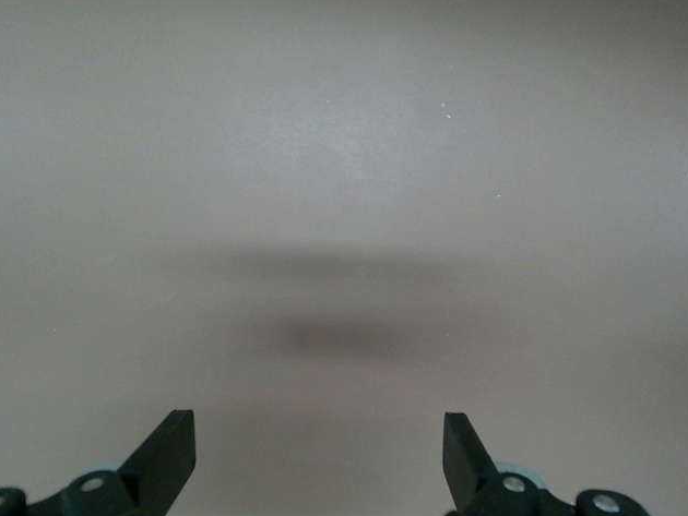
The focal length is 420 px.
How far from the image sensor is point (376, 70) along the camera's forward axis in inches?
16.84

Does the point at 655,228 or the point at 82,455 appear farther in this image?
the point at 82,455

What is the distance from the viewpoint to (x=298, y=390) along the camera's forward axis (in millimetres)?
476

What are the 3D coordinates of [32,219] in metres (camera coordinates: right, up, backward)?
(-0.331, 0.040, -0.450)

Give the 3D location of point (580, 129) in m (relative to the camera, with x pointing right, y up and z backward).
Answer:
(0.245, 0.133, -0.435)

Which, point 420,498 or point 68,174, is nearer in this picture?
point 68,174

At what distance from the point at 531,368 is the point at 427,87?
32.7 cm

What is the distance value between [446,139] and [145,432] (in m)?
0.497

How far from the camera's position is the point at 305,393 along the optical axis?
477 mm

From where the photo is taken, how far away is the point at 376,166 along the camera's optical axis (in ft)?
1.448

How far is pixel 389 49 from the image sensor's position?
0.425 m

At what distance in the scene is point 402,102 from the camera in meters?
0.432

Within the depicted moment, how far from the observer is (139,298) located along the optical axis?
46.0cm

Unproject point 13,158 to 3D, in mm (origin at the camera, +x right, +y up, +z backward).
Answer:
(-343, 103, -441)

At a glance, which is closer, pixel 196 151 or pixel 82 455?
pixel 196 151

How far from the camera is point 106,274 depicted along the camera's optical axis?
456 millimetres

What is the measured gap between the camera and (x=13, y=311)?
1.524 feet

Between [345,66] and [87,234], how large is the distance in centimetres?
32.2

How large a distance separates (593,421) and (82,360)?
1.922 ft

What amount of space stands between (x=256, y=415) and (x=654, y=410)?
0.457 meters

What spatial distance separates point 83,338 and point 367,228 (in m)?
0.337
